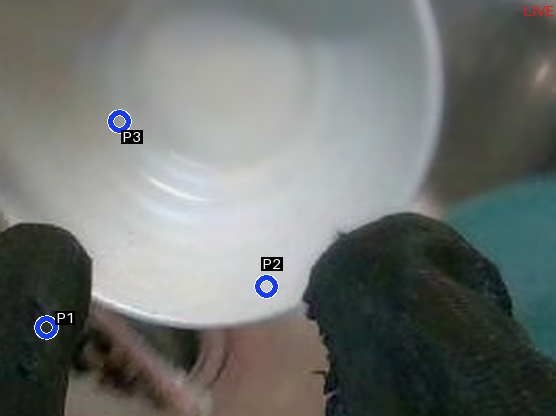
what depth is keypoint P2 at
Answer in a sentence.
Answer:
By my estimate, keypoint P2 is 32.2 cm from the camera.
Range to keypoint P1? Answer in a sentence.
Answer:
The depth of keypoint P1 is 7.8 cm.
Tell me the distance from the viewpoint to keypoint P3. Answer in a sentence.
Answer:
The photo places keypoint P3 at a depth of 33.4 cm.
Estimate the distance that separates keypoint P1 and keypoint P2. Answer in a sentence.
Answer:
In the real scene, keypoint P1 and keypoint P2 are separated by 24.5 cm, point to point.
